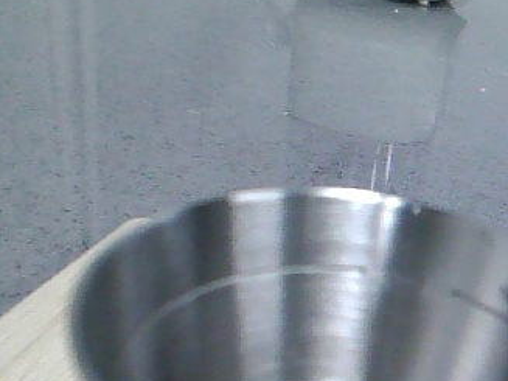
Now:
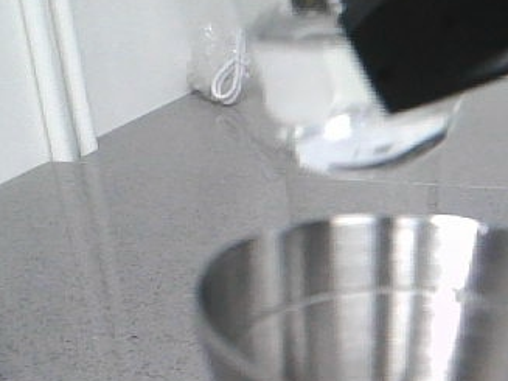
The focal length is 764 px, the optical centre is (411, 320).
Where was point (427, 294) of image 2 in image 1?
moved
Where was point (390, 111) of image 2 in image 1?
out of view
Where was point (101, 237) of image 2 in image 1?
[95, 41]
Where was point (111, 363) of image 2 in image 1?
[102, 156]
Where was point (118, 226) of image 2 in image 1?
[115, 35]
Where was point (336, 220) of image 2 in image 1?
moved
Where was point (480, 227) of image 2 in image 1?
moved
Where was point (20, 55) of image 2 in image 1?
out of view
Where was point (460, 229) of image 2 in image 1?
moved
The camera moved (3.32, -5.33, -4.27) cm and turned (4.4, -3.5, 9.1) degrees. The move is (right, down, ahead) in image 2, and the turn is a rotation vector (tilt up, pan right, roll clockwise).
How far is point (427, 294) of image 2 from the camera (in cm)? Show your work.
In image 1: it moved, so can't triangulate
Depth ≈ 15.0 cm
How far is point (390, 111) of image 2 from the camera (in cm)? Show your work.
In image 1: out of view, so can't triangulate
Depth ≈ 14.1 cm
